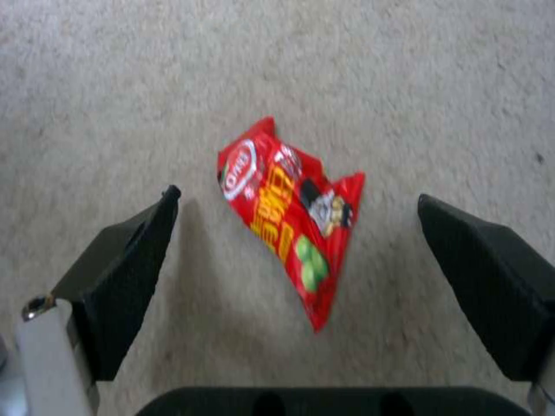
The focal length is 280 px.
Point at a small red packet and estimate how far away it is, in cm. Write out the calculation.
Location: (292, 231)
Endpoints: (264, 242), (363, 174)
Span in pixels = sqrt((363 - 264)^2 + (242 - 174)^2) = 120 px
Real span: about 4.8 cm
Depth = focal length * real span / span in pixels = 280 * 4.8 / 120 = 11.2 cm
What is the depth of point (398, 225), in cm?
12.6
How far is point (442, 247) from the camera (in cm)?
10.7
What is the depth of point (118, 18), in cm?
15.4
